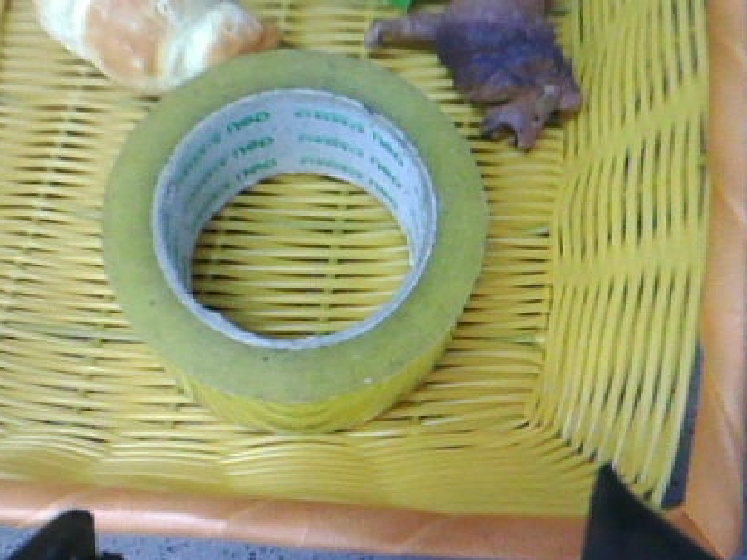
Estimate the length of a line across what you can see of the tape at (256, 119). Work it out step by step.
Actual size ≈ 10.9 cm
Edge pixels: (155, 350), (444, 115)
Apparent size = √((444 - 155)² + (350 - 115)²) = 372 px
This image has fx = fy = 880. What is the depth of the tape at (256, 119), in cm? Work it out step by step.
Distance = focal length · actual size / apparent size = 880 · 10.9 / 372 = 25.8 cm
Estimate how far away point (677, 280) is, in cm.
25.1
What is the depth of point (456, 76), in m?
0.31
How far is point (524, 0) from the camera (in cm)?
30.1
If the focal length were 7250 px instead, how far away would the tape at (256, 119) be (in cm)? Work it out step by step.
Distance = focal length · actual size / apparent size = 7250 · 10.9 / 372 = 212.4 cm
